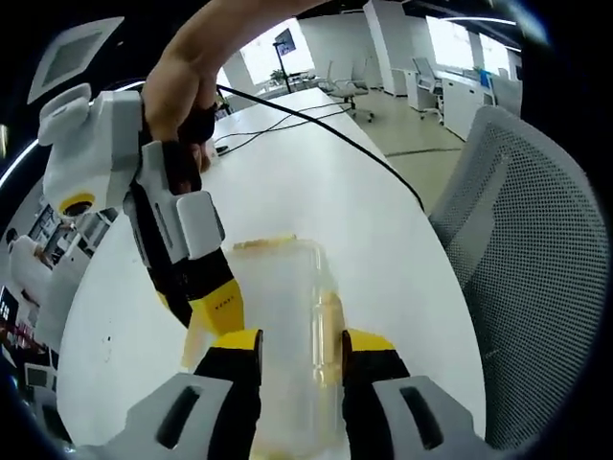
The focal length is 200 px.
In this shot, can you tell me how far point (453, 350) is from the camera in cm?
12.8

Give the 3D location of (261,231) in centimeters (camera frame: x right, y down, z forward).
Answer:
(-6.2, -0.8, 30.4)

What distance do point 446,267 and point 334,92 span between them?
9.427 ft

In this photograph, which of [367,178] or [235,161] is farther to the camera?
[235,161]

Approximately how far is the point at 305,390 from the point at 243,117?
4.463 feet

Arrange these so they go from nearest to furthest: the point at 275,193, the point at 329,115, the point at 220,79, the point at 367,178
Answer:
the point at 367,178
the point at 275,193
the point at 329,115
the point at 220,79

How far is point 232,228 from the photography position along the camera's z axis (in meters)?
0.330

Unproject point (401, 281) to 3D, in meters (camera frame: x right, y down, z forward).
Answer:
(0.105, 0.047, 0.195)

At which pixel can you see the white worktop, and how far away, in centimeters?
(316, 192), 33.4 centimeters

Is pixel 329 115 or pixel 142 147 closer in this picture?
pixel 142 147

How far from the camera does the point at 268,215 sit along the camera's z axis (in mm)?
326

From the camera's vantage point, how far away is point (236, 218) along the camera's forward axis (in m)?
0.345

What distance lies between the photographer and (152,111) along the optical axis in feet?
0.238

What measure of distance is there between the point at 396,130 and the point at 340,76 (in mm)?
1160

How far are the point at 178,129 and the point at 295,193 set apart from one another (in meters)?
0.244

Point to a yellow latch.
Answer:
(329, 321)

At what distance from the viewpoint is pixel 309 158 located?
1.396ft

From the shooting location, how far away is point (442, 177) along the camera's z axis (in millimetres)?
1442

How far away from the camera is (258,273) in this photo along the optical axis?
252 millimetres
